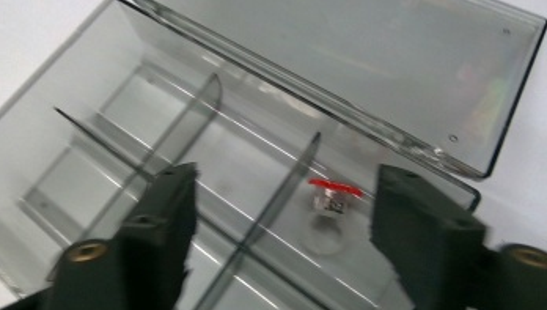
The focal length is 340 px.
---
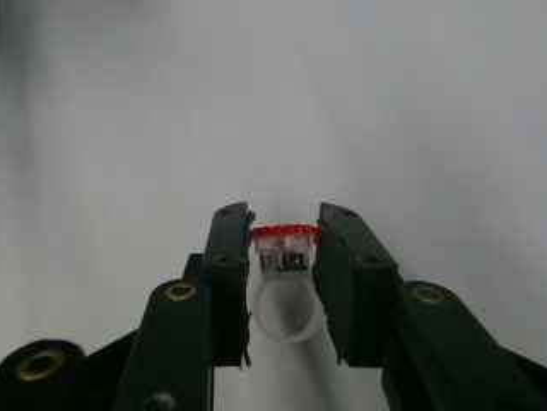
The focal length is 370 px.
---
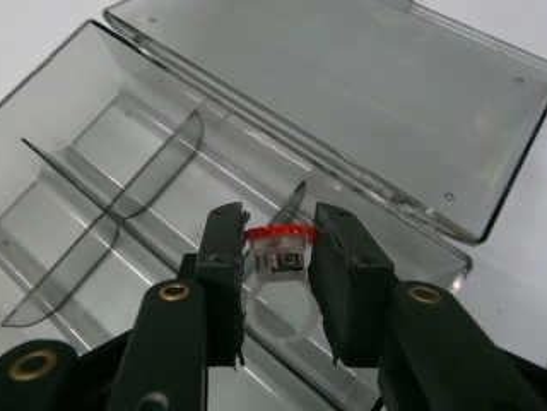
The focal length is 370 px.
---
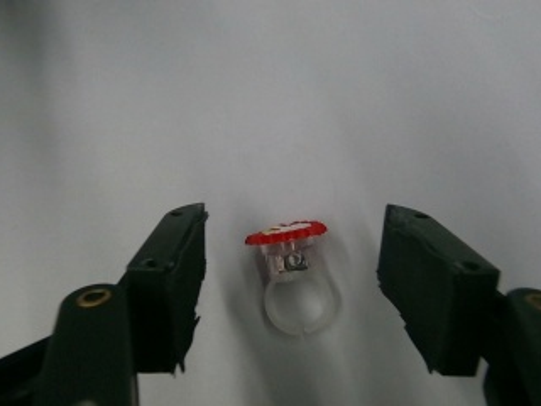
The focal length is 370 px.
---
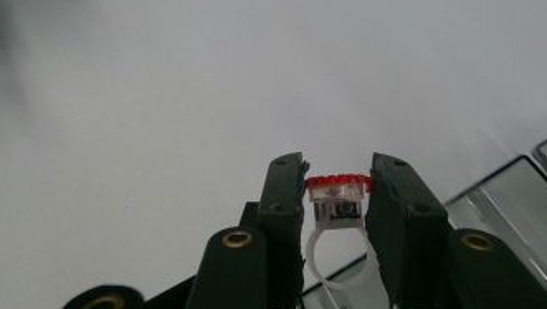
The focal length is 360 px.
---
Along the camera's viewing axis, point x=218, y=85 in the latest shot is 10 inches out.
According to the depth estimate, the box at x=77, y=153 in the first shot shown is 7 inches from the camera.
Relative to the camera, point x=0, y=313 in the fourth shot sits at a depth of 5 inches.
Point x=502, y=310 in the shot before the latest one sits 3 inches from the camera.
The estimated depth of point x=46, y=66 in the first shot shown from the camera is 6 inches.
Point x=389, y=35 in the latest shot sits 9 inches from the camera.
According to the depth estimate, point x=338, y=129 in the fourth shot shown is 5 inches from the camera.
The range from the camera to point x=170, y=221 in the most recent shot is 9 inches.
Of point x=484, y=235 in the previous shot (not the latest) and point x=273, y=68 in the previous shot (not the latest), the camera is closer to point x=484, y=235 in the previous shot (not the latest).
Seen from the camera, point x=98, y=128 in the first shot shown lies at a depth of 7 inches.
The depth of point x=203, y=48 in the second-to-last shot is 6 inches.
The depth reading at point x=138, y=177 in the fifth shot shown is 9 inches.
